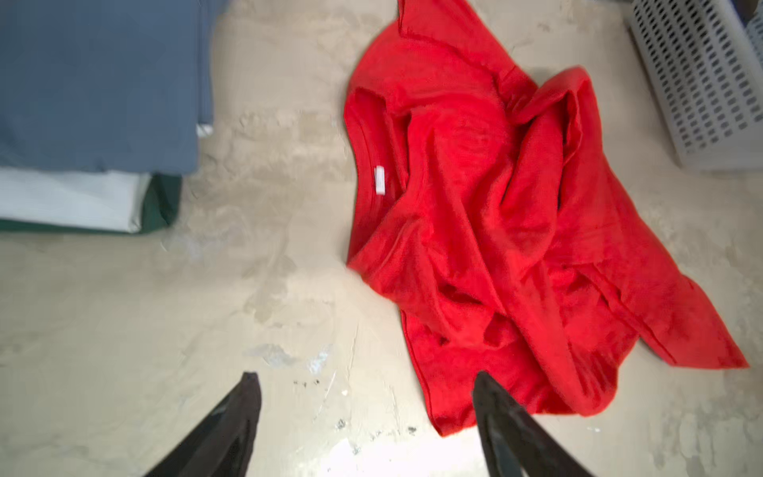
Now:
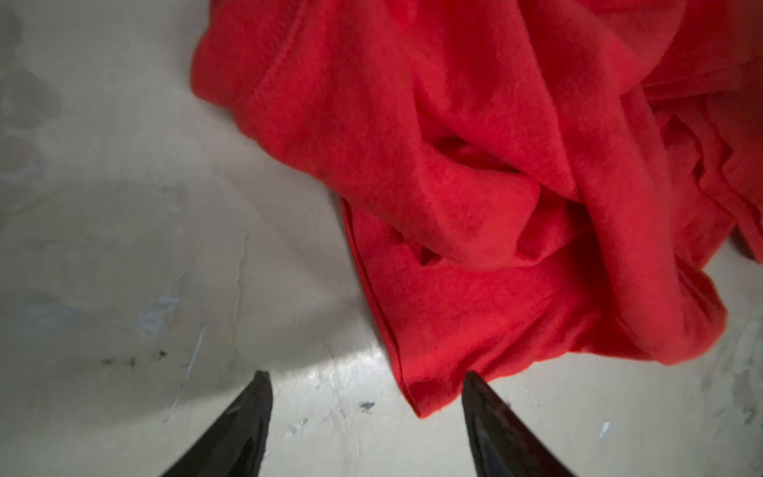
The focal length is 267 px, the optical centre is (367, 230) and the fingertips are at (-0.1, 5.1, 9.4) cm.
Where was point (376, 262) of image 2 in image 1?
[417, 342]
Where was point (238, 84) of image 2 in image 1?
[368, 267]
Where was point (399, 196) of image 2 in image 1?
[428, 312]
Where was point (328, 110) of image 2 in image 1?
[402, 278]
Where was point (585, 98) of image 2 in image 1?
[502, 275]
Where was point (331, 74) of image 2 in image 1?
[404, 266]
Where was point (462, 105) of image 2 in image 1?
[454, 275]
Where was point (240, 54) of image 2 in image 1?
[370, 257]
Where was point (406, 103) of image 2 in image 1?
[432, 279]
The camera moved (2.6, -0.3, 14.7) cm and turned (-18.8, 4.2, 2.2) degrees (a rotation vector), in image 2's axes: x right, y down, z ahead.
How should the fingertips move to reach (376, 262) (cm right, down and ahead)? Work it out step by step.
Match in image 1: (417, 342)
Lens distortion: small, but non-square pixels can throw off triangulation
Estimated depth ≈ 12.6 cm
Right of the camera = (x - centre x) * depth / focal length = (376 - 367) * 12.6 / 267 = 0.4 cm
Down from the camera = (y - centre y) * depth / focal length = (262 - 230) * 12.6 / 267 = 1.5 cm
From the fingertips = (right, down, depth) - fingertips = (0.4, 1.5, 12.6) - (-0.1, 5.1, 9.4) = (0.5, -3.6, 3.2) cm
Between the fingers? no
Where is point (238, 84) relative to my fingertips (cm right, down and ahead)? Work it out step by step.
Match in image 1: (368, 267)
Lens distortion: small
Without the rotation = (368, 267) rotated by (18.8, -4.2, -2.2) degrees = (348, 179)
Shift in x = 348 - 238 = 110 px
Pixels from centre = 348 - 367 = -19 px
Depth = (focal length * move right - pixels from centre * move ahead) / shift = (267 * 2.6 - (-19) * 14.7) / 110 = (694.2 - (-279.3)) / 110 = 973.5 / 110 = 8.8 cm
Right of the camera ≈ -4.3 cm
Down from the camera ≈ -4.5 cm
From the fingertips = (right, down, depth) - fingertips = (-4.3, -4.5, 8.8) - (-0.1, 5.1, 9.4) = (-4.2, -9.6, -0.6) cm
Between the fingers? no
